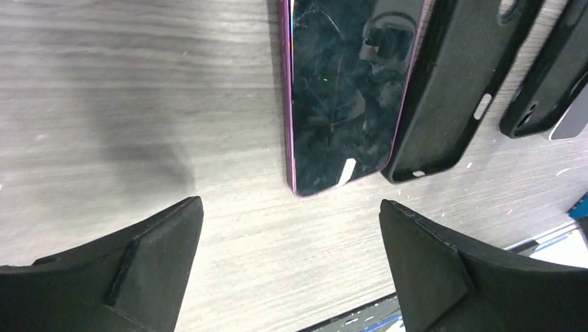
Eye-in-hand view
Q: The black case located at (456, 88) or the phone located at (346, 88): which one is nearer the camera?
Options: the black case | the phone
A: the phone
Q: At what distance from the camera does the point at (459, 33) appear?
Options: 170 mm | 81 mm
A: 170 mm
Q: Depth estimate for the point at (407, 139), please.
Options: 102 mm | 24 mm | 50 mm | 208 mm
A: 208 mm
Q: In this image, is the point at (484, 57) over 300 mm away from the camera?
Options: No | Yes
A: No
